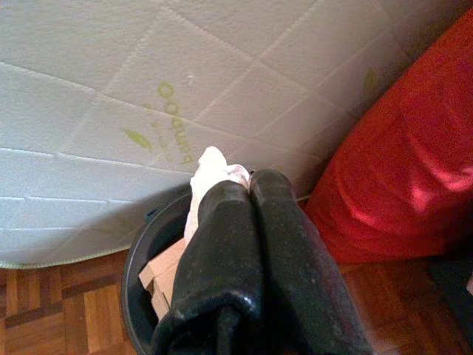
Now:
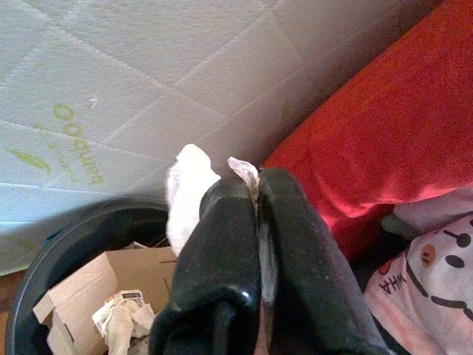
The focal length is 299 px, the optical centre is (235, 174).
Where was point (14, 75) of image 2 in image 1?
[132, 57]
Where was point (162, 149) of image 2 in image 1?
[245, 126]
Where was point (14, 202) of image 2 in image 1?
[123, 180]
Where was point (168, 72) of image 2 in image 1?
[255, 44]
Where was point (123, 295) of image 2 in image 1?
hidden
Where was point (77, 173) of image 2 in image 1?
[172, 152]
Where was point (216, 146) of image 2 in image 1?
[297, 123]
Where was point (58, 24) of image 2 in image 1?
[167, 4]
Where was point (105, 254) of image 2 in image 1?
hidden
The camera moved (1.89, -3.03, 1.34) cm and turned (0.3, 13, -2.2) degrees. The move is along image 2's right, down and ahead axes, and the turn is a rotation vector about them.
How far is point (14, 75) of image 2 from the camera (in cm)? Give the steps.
Match in image 1: (132, 57)
Lens distortion: small
Without the rotation = (132, 57) rotated by (-0.3, -13, 2.2) degrees = (54, 40)
Shift in x = 54 − 14 = 40 px
Pixels from centre = 54 − 235 = -181 px
Depth = (focal length × move right − pixels from centre × move ahead) ÷ shift = (299 × 1.89 − (-181) × 1.34) ÷ 40 = (565.11 − (-242.54)) ÷ 40 = 807.65 ÷ 40 = 20.2 cm
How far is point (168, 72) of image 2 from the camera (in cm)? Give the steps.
Match in image 1: (255, 44)
Lens distortion: small
Without the rotation = (255, 44) rotated by (-0.3, -13, 2.2) degrees = (192, 44)
Shift in y = 44 − 72 = -28 px
Pixels from centre = 44 − 174 = -130 px
Depth = (focal length × move down − pixels from centre × move ahead) ÷ shift = (299 × (-3.03) − (-130) × 1.34) ÷ (-28) = (-905.97 − (-174.2)) ÷ (-28) = -731.77 ÷ (-28) = 26.1 cm
